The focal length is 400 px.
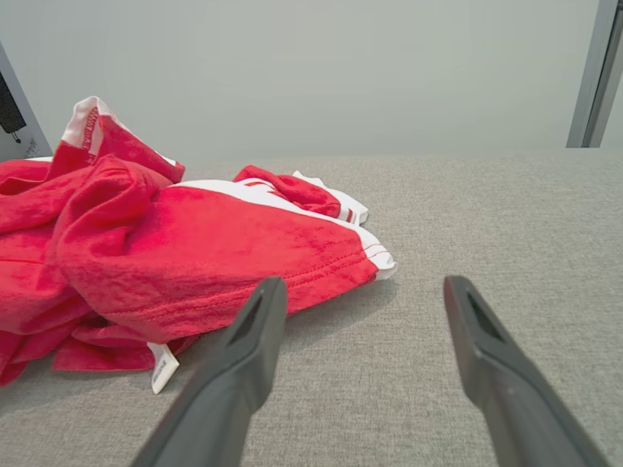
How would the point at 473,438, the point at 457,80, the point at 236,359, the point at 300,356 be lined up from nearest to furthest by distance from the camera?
the point at 236,359
the point at 473,438
the point at 300,356
the point at 457,80

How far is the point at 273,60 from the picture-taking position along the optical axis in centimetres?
58.2

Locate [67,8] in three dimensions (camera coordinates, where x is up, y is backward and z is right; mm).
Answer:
(315, -593, -338)

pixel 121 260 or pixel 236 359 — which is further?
pixel 121 260

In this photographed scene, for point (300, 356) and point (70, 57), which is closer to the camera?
point (300, 356)

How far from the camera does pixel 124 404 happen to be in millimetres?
202

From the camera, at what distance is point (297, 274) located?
0.196 metres

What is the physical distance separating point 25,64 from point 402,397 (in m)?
0.756

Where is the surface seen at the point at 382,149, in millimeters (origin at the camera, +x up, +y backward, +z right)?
(135, -627, 113)

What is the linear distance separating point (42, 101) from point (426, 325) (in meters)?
0.738

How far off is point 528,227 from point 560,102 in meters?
0.406

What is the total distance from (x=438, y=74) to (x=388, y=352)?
18.83 inches

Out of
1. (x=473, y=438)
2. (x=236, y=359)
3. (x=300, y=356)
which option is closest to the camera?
(x=236, y=359)

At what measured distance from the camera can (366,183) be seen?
330 mm

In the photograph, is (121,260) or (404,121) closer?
(121,260)

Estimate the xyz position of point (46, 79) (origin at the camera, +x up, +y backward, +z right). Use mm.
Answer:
(238, -667, -407)

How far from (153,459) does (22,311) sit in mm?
157

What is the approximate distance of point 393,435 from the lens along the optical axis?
161mm

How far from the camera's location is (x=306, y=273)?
0.648 ft

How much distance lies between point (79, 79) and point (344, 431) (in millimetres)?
690

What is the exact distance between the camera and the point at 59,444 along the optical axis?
0.192m

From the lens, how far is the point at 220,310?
0.188m

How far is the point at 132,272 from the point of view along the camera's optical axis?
17.7 centimetres
